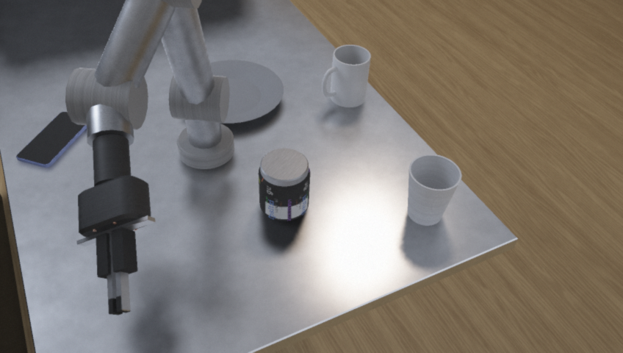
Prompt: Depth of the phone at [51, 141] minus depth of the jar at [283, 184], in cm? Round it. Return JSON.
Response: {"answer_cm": 18}

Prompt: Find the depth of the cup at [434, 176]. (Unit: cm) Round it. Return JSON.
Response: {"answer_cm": 101}

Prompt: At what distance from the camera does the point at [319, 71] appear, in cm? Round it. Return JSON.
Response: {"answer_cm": 134}

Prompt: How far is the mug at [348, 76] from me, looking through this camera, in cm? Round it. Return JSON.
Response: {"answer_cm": 119}

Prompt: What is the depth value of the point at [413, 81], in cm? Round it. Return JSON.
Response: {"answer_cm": 258}

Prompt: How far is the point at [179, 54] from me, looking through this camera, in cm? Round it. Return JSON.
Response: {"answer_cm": 87}

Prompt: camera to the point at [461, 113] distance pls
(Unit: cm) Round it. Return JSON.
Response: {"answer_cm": 243}

